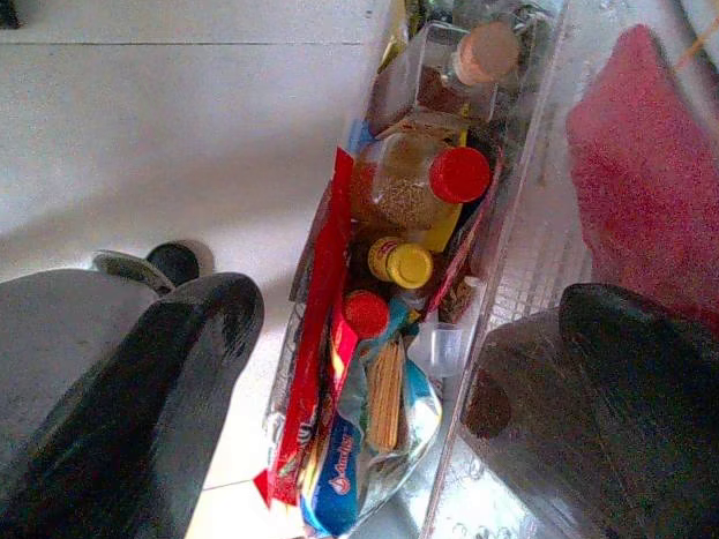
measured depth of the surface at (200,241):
60.0 centimeters
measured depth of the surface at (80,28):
49.9 centimeters
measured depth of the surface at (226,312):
8.2 centimeters
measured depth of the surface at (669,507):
7.1 centimeters
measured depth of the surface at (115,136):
55.4 centimeters
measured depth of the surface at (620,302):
8.6 centimeters
